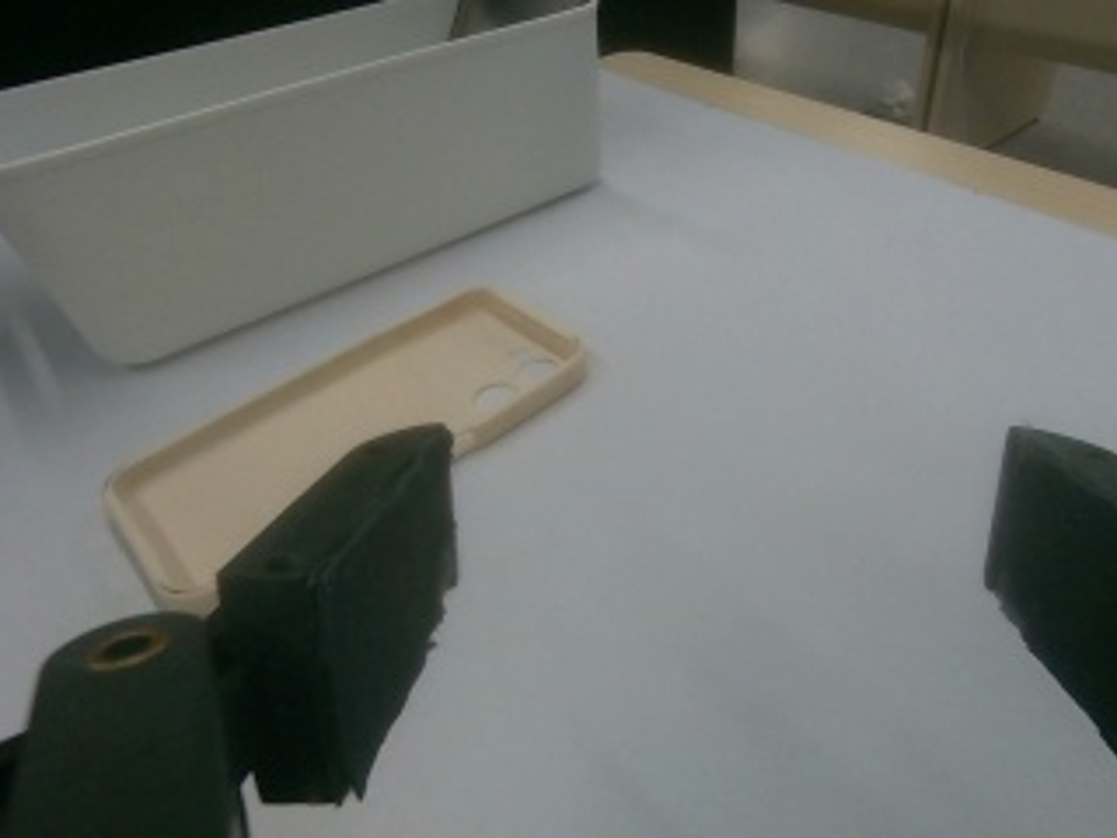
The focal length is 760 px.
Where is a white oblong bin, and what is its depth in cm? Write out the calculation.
Location: (200, 183)
Edge pixels: (11, 241), (596, 105)
Apparent size = √((596 - 11)² + (241 - 105)²) = 601 px
True size ≈ 25.6 cm
Depth = focal length · true size / apparent size = 760 · 25.6 / 601 = 32.4 cm
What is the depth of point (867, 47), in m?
2.511
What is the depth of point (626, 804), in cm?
18.4
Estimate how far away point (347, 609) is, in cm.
6.7
